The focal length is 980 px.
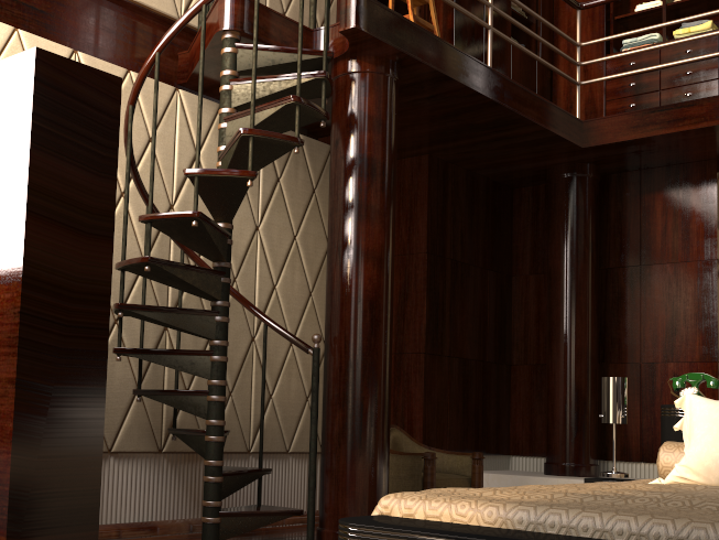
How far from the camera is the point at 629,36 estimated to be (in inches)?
278

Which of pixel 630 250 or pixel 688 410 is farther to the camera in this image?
pixel 630 250

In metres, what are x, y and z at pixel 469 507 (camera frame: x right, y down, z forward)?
(0.25, 0.53, 2.18)

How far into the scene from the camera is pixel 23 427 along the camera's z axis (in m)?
2.55

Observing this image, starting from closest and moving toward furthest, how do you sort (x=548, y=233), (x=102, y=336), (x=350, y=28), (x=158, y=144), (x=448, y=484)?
(x=102, y=336)
(x=350, y=28)
(x=158, y=144)
(x=448, y=484)
(x=548, y=233)

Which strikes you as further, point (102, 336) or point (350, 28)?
point (350, 28)

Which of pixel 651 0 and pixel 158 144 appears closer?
pixel 158 144

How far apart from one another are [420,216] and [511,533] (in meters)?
4.13

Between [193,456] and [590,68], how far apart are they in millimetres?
3917

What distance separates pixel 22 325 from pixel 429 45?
2688 millimetres

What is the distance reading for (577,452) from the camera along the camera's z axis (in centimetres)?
595

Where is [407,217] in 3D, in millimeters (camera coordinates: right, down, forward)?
(294, -319, 6090)

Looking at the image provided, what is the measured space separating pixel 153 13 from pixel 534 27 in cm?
316

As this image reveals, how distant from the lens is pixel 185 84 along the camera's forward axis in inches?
193

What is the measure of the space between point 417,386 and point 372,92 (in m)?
2.06

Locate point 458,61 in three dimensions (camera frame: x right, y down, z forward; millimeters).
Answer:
(473, -1005, 4847)

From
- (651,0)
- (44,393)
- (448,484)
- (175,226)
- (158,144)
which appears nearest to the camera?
(44,393)

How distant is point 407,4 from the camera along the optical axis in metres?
5.57

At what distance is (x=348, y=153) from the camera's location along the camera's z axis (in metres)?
4.46

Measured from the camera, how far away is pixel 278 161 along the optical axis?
5312 millimetres

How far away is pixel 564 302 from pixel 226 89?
281 centimetres

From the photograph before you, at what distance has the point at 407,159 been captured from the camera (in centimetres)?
615

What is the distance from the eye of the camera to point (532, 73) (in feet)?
22.3
